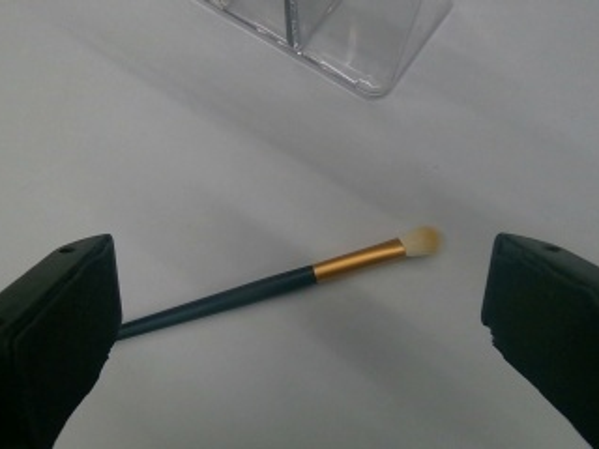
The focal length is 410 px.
Of the two, pixel (x=334, y=421) and pixel (x=156, y=77), which one is farther back? Use a full sentence. -> Between pixel (x=156, y=77) and pixel (x=334, y=421), the one that lies farther from the camera is pixel (x=156, y=77).
Along the viewing direction, how far away is pixel (x=532, y=216)? A rough figure will do. Use a full sentence. -> In camera coordinates, pixel (x=532, y=216) has a depth of 0.16 metres.
Now find how far pixel (x=483, y=427) is from pixel (x=156, y=77). A rough figure will do. Use a full sentence. -> Measured point to point, pixel (x=156, y=77) and pixel (x=483, y=427) are 0.20 metres apart.
